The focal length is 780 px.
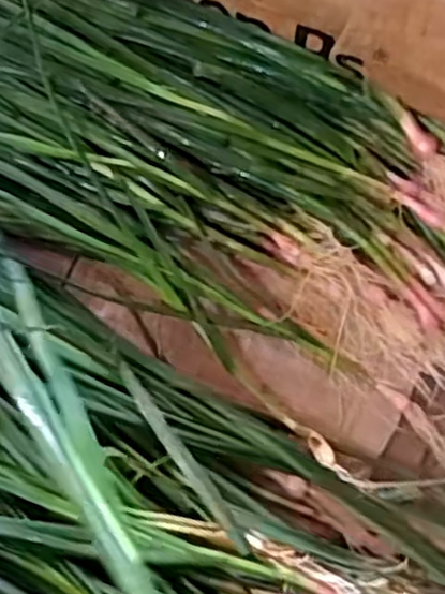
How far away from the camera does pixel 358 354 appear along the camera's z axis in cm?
51.5

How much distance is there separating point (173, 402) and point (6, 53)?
0.890ft

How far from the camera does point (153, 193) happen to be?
52.1 centimetres

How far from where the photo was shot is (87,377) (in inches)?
19.03

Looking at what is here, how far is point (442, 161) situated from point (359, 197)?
5.6cm

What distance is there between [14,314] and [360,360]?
0.733 feet

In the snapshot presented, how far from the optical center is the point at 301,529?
1.602 ft

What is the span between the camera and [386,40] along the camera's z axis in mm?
442

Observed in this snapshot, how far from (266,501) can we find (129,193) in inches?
8.41

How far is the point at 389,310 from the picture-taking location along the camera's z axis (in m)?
0.51

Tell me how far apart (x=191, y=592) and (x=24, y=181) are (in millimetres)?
277

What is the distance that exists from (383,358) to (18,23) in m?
0.34

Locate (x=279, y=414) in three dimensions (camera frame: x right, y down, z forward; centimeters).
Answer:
(3.4, 7.0, 49.9)

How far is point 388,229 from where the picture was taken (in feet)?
1.68

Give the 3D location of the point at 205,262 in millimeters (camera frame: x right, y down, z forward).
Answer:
(-12, -26, 537)

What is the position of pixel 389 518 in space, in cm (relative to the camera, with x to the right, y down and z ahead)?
(9.6, 12.5, 47.9)

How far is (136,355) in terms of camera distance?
49.8 cm

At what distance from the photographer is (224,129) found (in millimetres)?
504
